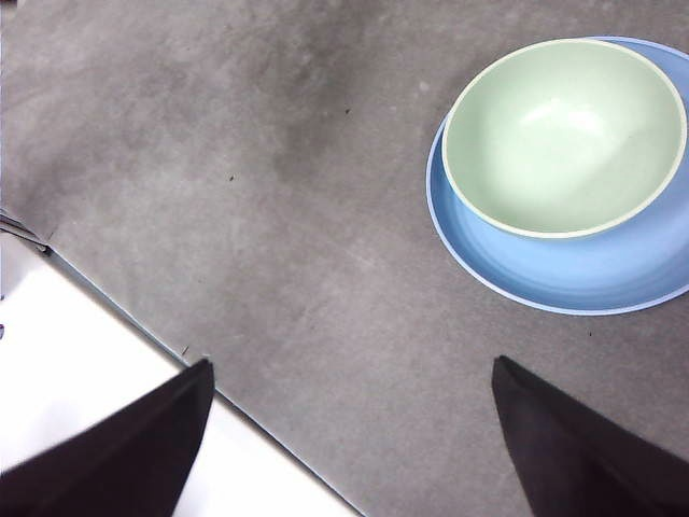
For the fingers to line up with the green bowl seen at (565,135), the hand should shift 156 millimetres to the right.
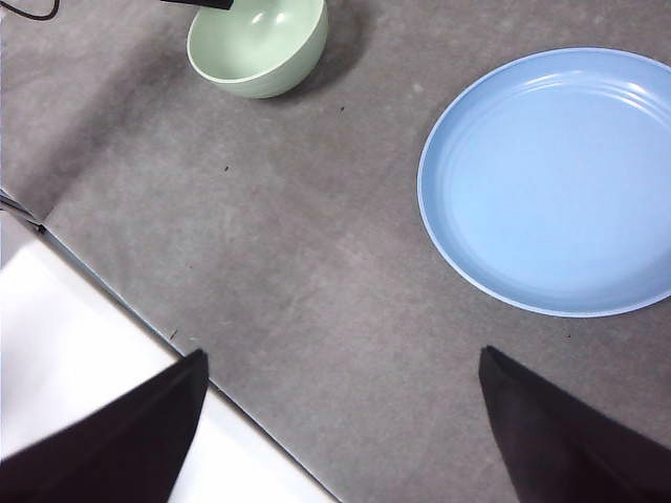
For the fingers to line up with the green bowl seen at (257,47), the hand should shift 89 millimetres to the left.
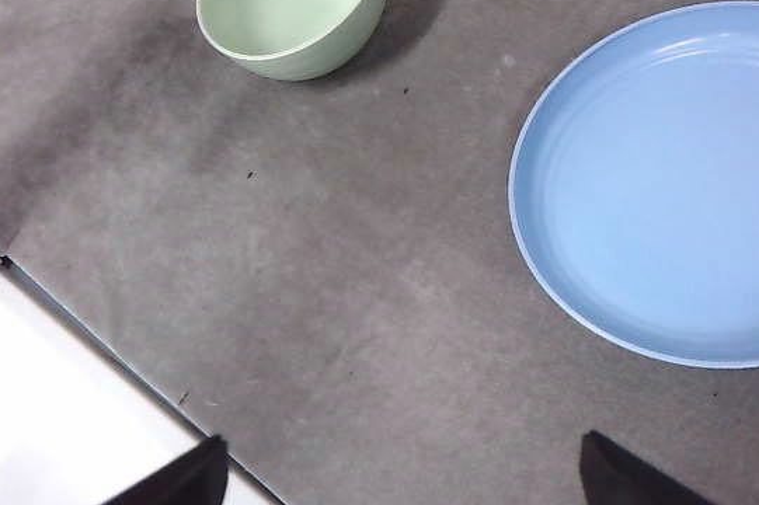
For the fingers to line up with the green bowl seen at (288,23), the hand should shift 87 millimetres to the left.
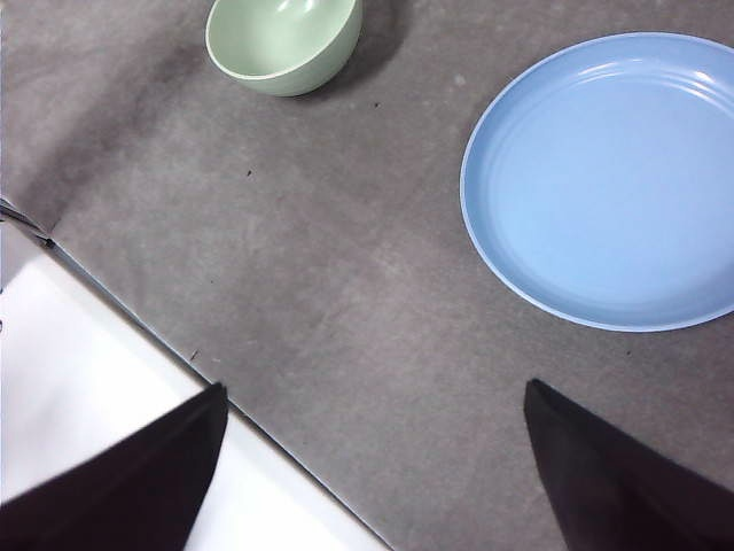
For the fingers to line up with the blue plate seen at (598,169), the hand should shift 147 millimetres to the right.
